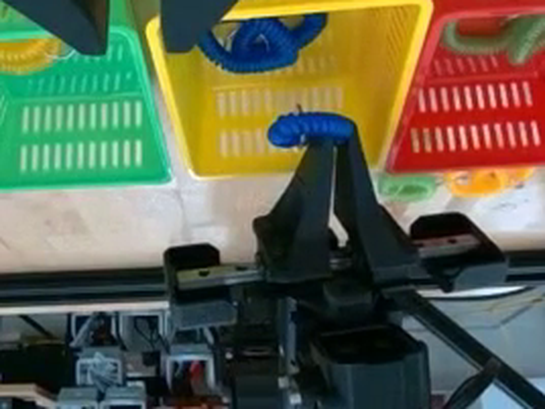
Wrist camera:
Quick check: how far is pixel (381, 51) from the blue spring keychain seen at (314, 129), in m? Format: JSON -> {"result_m": 0.051}
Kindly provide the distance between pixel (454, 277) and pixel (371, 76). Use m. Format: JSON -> {"result_m": 0.115}
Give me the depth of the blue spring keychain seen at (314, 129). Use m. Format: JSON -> {"result_m": 0.315}
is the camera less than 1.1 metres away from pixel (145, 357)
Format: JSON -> {"result": false}
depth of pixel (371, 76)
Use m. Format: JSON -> {"result_m": 0.348}
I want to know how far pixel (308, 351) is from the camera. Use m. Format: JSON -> {"result_m": 0.344}
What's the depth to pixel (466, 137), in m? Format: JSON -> {"result_m": 0.394}
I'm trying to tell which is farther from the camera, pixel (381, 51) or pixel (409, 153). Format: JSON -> {"result": "pixel (409, 153)"}
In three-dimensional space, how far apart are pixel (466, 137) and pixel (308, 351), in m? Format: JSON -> {"result_m": 0.155}
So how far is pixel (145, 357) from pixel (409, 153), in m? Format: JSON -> {"result_m": 1.993}
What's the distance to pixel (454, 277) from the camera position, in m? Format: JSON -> {"result_m": 0.364}
